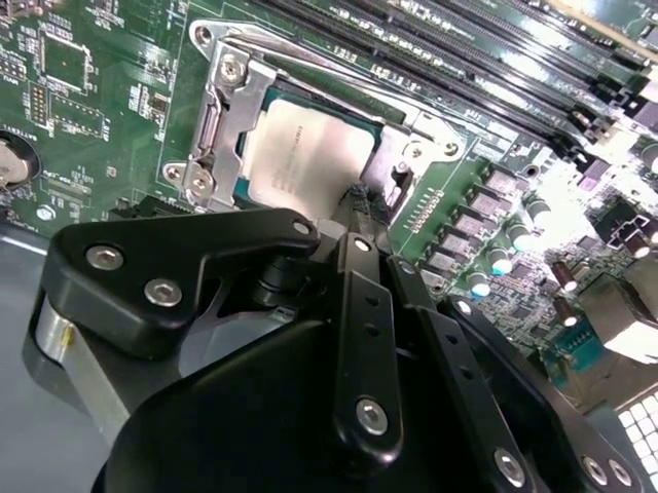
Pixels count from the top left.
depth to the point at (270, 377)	3in
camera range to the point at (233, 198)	6in
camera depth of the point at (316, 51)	5in
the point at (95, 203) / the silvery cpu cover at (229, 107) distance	3in
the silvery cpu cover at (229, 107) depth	6in
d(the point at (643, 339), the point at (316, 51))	6in
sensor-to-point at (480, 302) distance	8in
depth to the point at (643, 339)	6in
